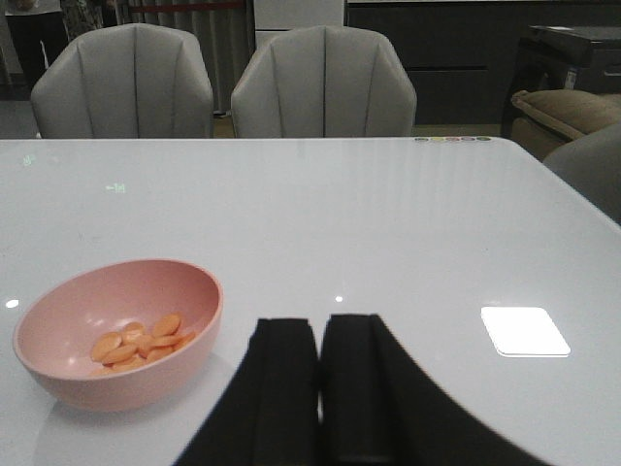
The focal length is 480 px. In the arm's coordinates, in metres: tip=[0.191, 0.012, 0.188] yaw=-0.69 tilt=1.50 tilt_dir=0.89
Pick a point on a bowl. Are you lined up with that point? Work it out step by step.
Bowl: at (56, 334)
Spot straight below the gripper: below the image
Error right in the image ~ -0.183 m
Error up in the image ~ 0.173 m
Image right, in the arm's axes = (cos(yaw), sin(yaw)) = (cos(-0.69), sin(-0.69)) = (0.771, -0.637)
Image up, in the arm's axes = (-sin(yaw), cos(yaw)) = (0.637, 0.771)
Move = error right * image right + error up * image up = -0.183 * (0.771, -0.637) + 0.173 * (0.637, 0.771) = (-0.031, 0.250) m
New position = tip + move = (0.191, 0.012) + (-0.031, 0.250) = (0.160, 0.262) m
Length of the move = sqrt((-0.031)**2 + 0.250**2) = 0.252 m
Lined up (within 0.02 m)? 0.252 >= 0.02, so no
